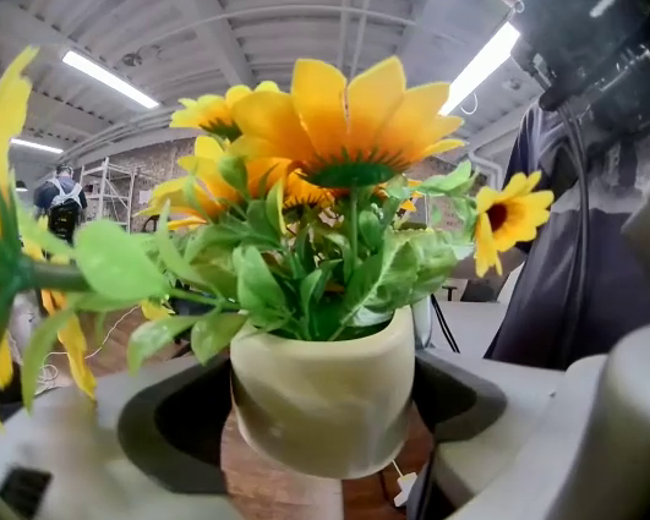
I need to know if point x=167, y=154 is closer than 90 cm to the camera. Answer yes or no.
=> No.
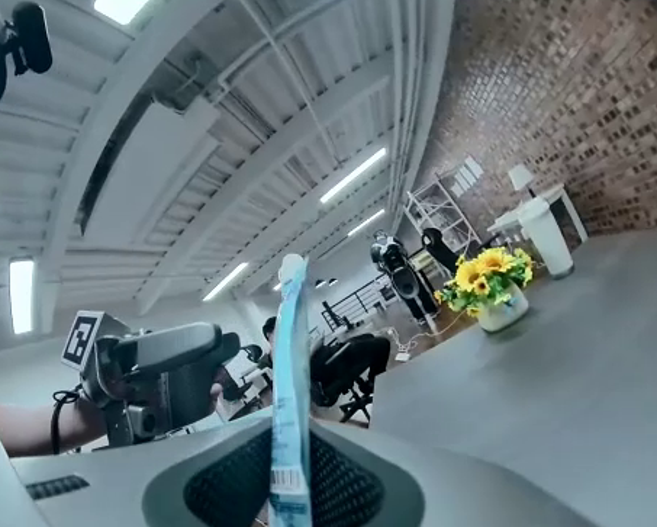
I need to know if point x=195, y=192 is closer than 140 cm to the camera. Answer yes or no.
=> No.
